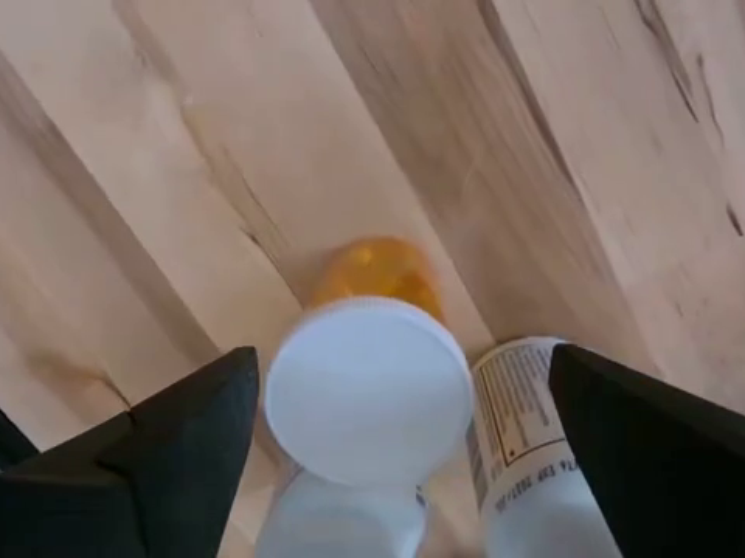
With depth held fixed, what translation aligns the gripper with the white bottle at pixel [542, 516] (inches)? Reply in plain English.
To aim the arm at the white bottle at pixel [542, 516], jog it 1.2 inches right and 1.3 inches down.
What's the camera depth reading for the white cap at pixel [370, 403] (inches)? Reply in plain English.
In camera coordinates, the white cap at pixel [370, 403] has a depth of 4.0 inches.
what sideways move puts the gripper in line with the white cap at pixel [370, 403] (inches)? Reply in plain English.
Compared with the fingertips, the white cap at pixel [370, 403] sits off to the side by 0.4 inches left.
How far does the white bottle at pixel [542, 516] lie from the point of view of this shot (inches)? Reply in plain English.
The distance between the lens and the white bottle at pixel [542, 516] is 4.4 inches.
